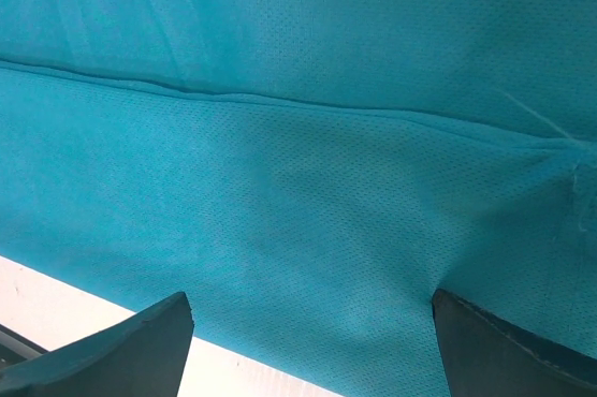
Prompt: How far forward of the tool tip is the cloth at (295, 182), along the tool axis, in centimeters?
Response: 3.7 centimeters

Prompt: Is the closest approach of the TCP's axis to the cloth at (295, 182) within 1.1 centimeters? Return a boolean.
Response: false

